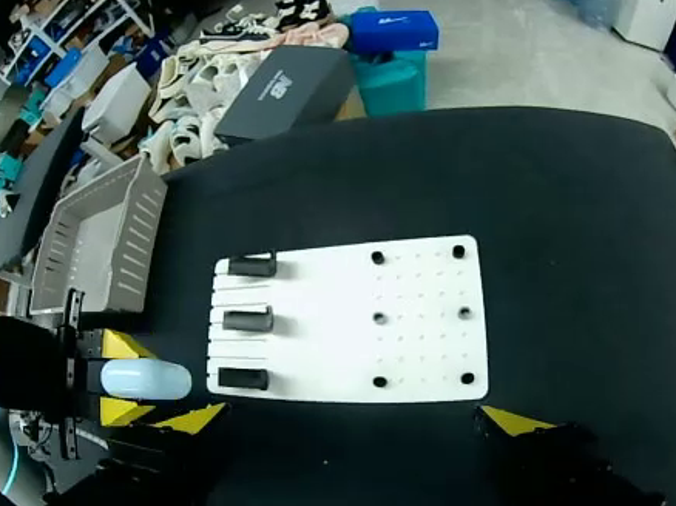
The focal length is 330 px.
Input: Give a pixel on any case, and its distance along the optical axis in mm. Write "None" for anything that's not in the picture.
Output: (x=150, y=380), 143 mm
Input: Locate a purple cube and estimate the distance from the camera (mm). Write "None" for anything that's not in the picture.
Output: None
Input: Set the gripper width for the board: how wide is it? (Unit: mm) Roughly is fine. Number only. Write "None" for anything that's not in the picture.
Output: 159
